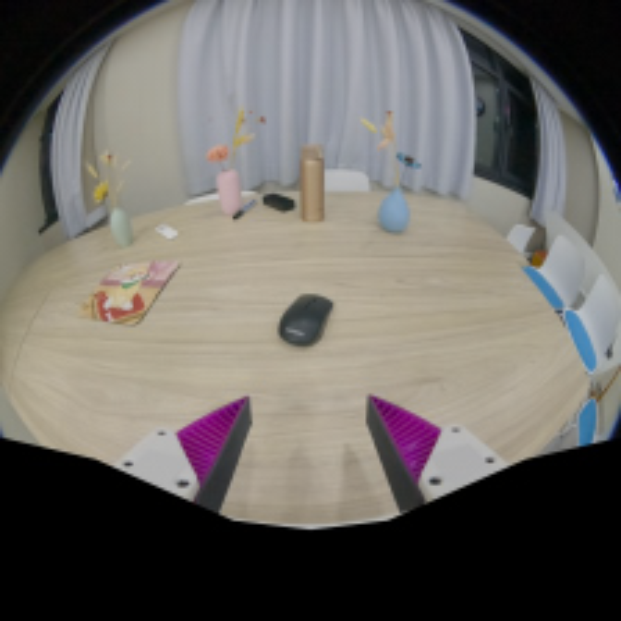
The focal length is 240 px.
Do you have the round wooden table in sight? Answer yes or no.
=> Yes.
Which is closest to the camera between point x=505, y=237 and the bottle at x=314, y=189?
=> The bottle at x=314, y=189.
